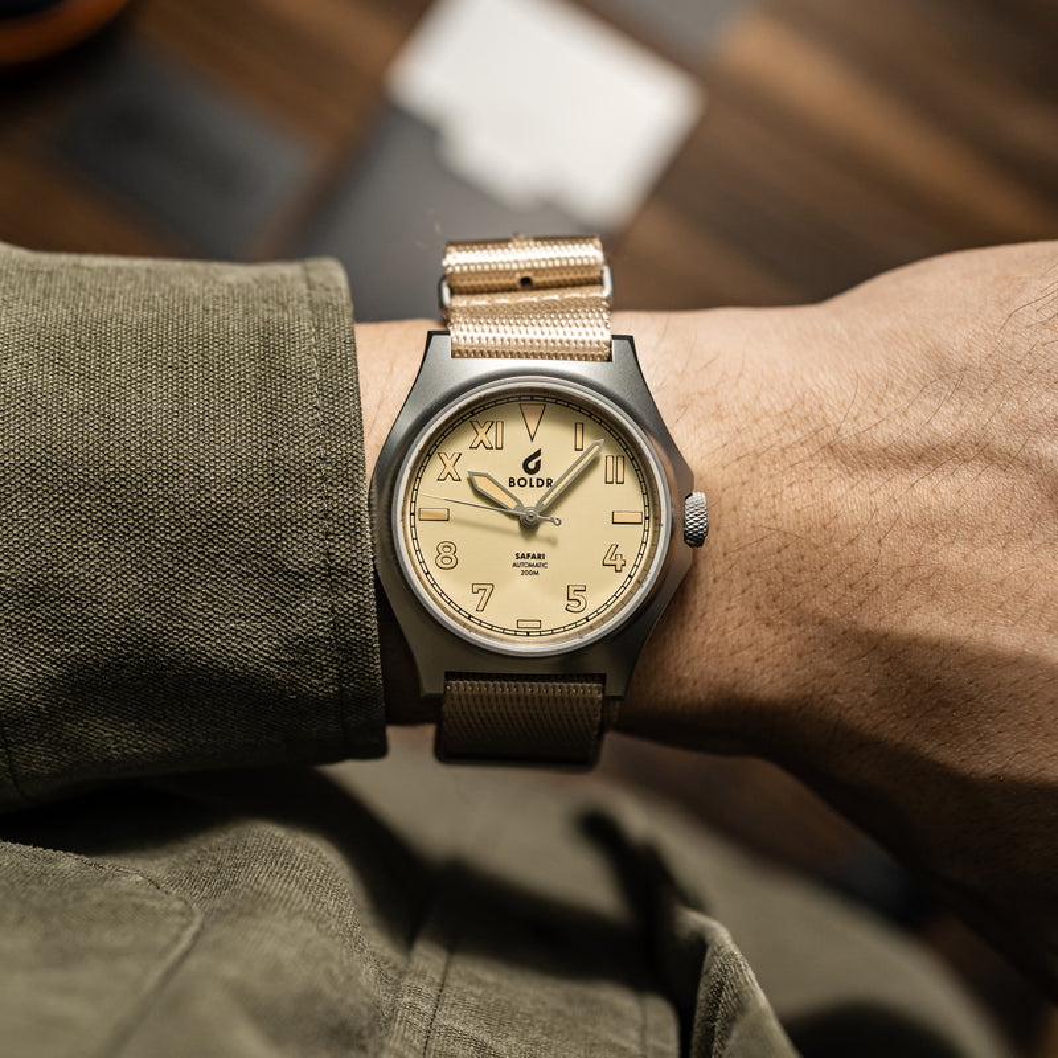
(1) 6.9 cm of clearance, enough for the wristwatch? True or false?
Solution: True.
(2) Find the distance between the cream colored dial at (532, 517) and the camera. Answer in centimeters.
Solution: 16.0 cm.
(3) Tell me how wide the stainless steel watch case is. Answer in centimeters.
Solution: 3.8 cm.
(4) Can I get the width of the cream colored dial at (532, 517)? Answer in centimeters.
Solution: 3.3 cm.
